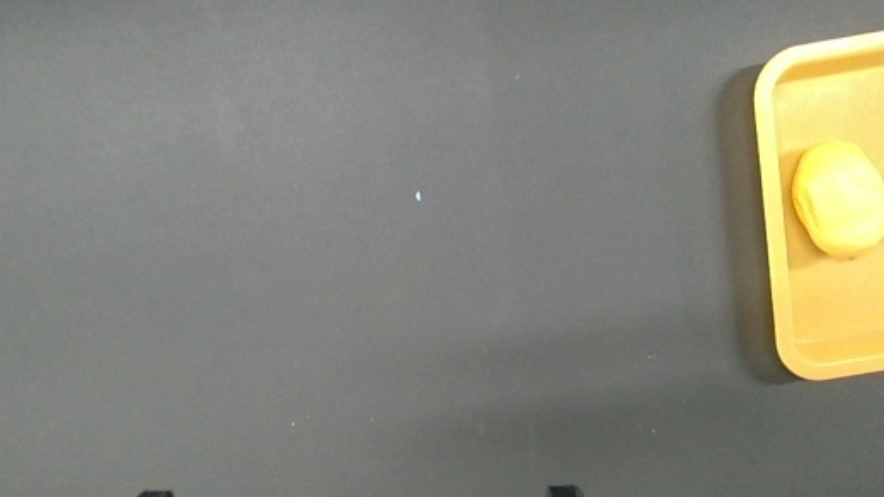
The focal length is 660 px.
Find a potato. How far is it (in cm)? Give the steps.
Position in the image: (840, 198)
Opposite edges: (814, 147), (866, 251)
Size in pixels = √((866 − 814)² + (251 − 147)²) = 116 px
Physical size ≈ 8.5 cm
Depth = focal length × physical size ÷ size in pixels = 660 × 8.5 ÷ 116 = 48.4 cm
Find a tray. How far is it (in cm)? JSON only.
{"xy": [826, 329], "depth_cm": 54.3}
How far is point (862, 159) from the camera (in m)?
0.48
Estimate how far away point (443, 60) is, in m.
0.52
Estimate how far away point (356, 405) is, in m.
0.56
